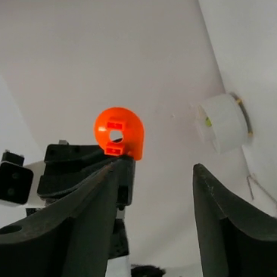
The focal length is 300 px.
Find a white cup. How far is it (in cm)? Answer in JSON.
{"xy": [224, 122], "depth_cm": 72.2}
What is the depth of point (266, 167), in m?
0.748
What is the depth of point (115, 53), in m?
0.787
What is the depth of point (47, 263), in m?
0.065
